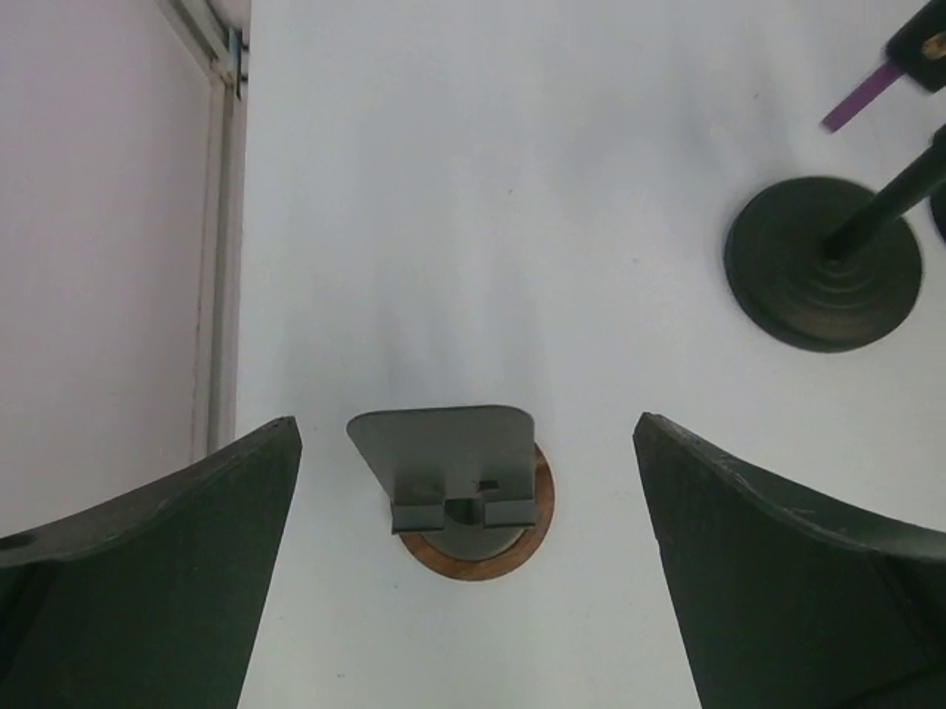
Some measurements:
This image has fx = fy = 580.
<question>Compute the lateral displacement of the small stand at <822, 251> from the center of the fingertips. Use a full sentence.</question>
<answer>For the fingers to line up with the small stand at <822, 251>, the hand should shift 21 cm right.</answer>
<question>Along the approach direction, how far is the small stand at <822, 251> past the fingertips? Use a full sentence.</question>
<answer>In the pointing direction, the distance still to close between the jaws and the small stand at <822, 251> is 18 cm.</answer>
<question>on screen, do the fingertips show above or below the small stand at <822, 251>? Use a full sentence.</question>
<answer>The fingertips appear below the small stand at <822, 251> in the shot.</answer>
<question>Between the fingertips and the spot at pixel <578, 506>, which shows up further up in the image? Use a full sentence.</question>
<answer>The fingertips are further up in the image.</answer>
